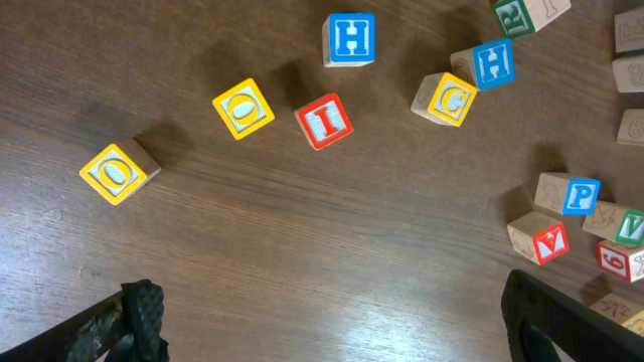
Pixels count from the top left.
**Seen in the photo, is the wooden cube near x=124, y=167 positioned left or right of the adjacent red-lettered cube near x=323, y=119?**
left

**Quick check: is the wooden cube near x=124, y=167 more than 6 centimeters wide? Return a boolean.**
False

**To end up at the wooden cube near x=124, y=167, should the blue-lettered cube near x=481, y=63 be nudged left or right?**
left

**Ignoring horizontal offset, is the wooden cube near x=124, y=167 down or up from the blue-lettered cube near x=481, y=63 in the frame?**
down

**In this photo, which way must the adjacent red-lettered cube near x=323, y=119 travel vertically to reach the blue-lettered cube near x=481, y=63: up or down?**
up

